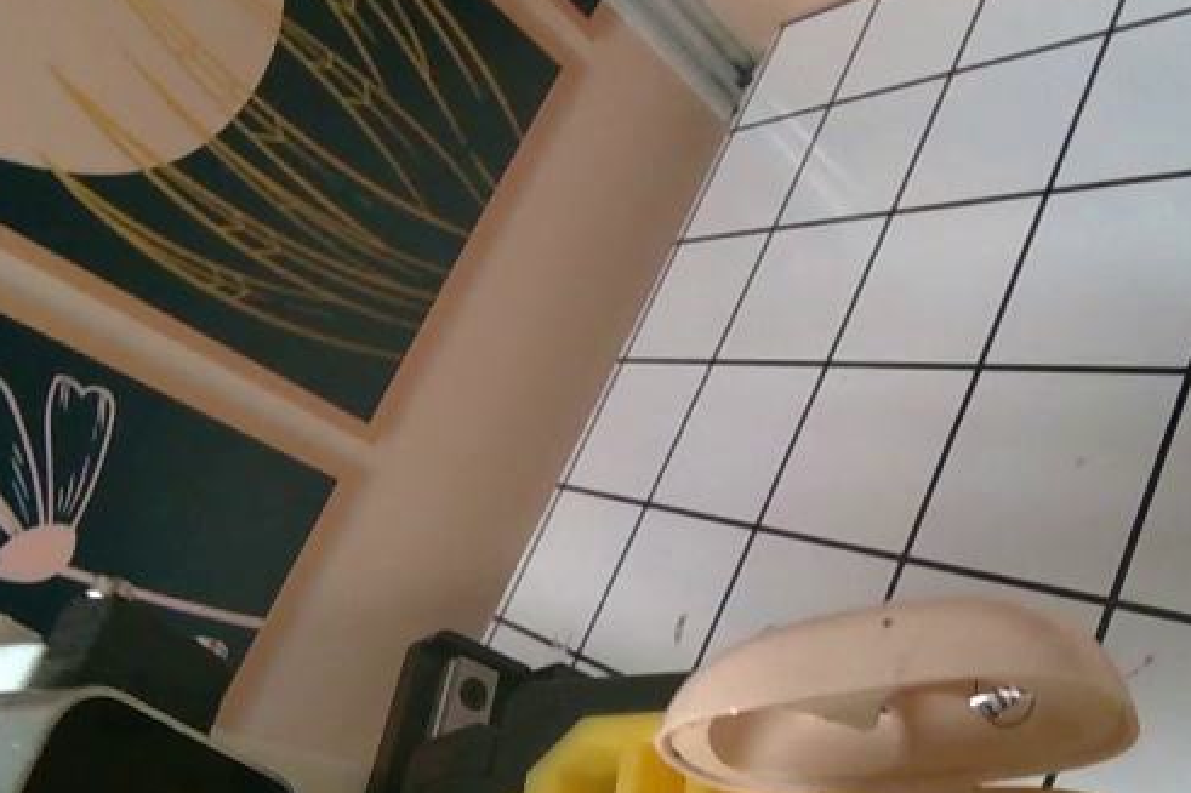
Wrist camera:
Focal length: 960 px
1. Would the lid get closer to the centre if the camera's view shifted left?
no
2. A crop window starts centred on the image; to bring it closer to the lid, should it slide left or right?
right
